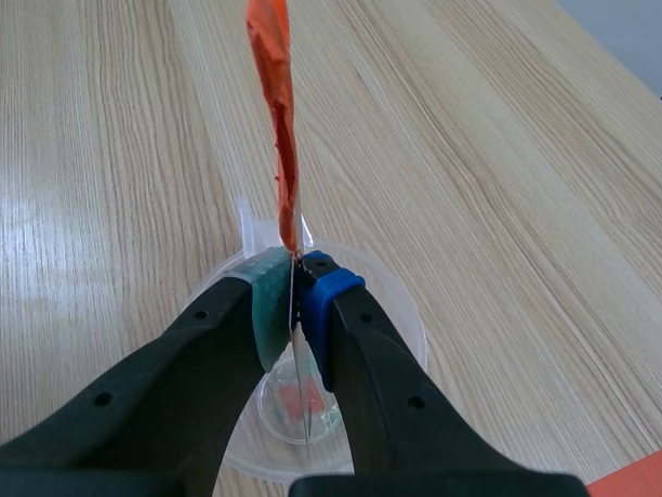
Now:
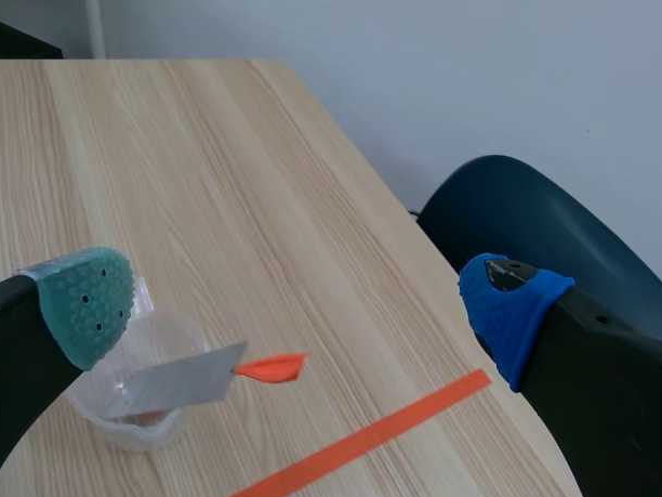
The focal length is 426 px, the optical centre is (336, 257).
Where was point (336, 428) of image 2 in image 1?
[601, 449]
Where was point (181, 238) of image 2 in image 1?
[327, 140]
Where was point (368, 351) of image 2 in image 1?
[634, 318]
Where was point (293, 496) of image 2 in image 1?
out of view
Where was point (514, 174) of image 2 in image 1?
out of view
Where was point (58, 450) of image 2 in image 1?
hidden
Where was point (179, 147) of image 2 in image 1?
[315, 20]
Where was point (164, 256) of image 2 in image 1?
[307, 164]
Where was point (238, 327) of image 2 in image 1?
[422, 272]
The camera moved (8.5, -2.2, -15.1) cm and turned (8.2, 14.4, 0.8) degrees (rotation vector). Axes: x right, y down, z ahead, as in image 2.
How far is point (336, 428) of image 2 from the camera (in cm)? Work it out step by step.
In image 1: (601, 449)
Lens distortion: small
Corrected for the turn = (601, 449) rotated by (-8.2, -14.4, -0.8) degrees = (486, 497)
Shift in x = 486 − 336 = 150 px
Pixels from centre = 486 − 336 = 150 px
Depth = (focal length × move right − pixels from centre × move ahead) ÷ shift = (426 × 8.5 − 150 × (-15.1)) ÷ 150 = (3621 − (-2265)) ÷ 150 = 5886 ÷ 150 = 39.2 cm
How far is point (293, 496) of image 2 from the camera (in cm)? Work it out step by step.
In image 1: out of view, so can't triangulate
Estimated depth ≈ 34.1 cm
